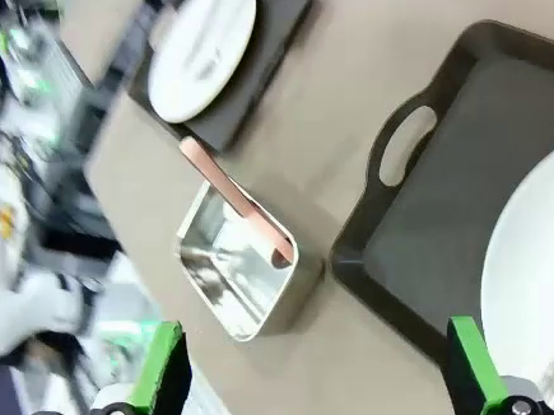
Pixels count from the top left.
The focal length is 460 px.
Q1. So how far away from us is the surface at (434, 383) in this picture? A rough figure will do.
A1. 14 inches

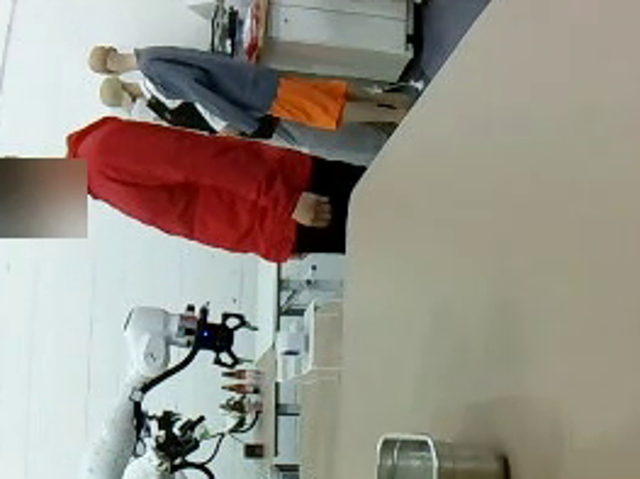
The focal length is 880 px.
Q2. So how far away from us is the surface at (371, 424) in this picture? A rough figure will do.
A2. 41 inches

